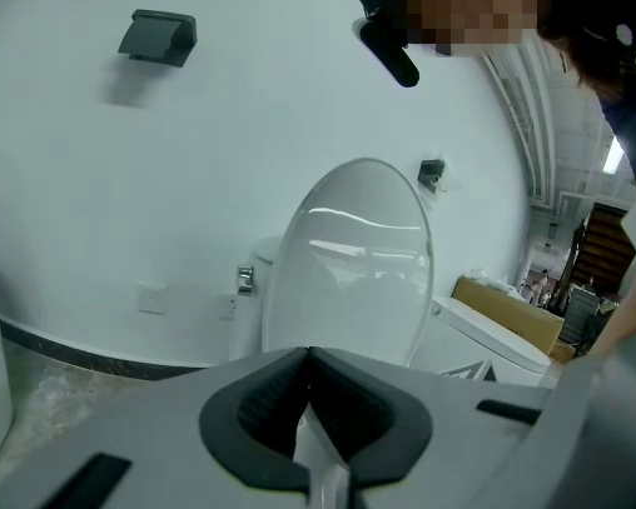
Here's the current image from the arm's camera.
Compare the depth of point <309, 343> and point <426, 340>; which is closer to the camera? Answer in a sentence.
In this photo, of point <309, 343> and point <426, 340>, the one closer to the camera is point <309, 343>.
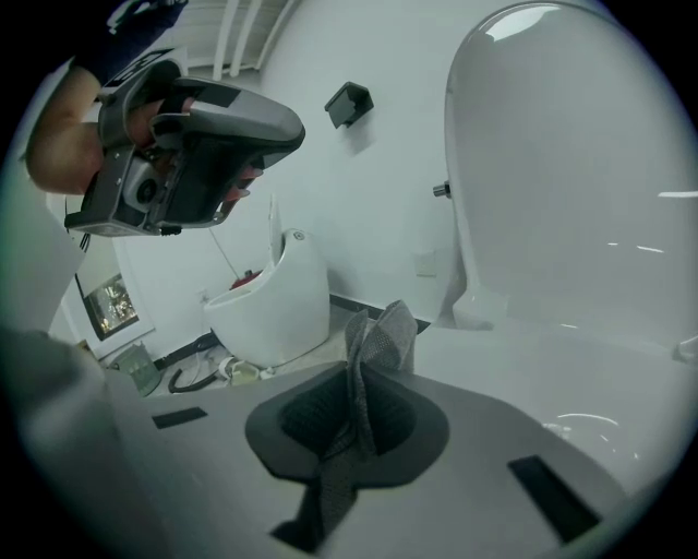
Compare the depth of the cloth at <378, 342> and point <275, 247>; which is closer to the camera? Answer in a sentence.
In this photo, of the cloth at <378, 342> and point <275, 247>, the one closer to the camera is the cloth at <378, 342>.
